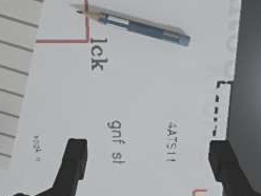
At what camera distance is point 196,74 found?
34.6 centimetres

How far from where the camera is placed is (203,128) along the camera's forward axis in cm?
36.7

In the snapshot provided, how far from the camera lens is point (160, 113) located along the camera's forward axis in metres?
0.364

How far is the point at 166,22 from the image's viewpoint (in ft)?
1.082

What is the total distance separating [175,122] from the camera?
14.43 inches

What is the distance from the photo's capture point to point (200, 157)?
380 millimetres
